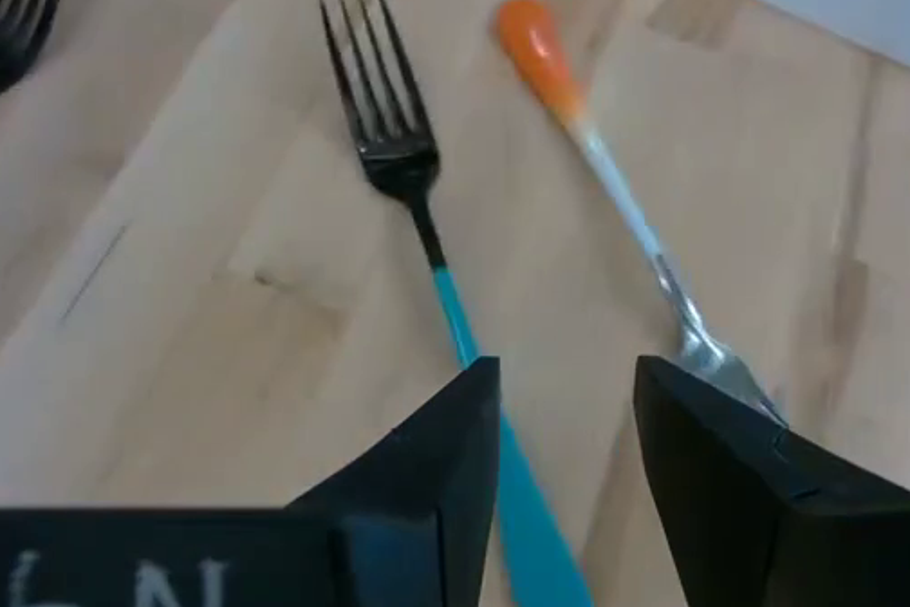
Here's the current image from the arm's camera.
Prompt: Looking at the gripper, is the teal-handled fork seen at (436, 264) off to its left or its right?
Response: Hmm, left.

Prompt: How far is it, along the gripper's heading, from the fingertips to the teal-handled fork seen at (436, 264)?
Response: The teal-handled fork seen at (436, 264) is 3.1 in ahead.

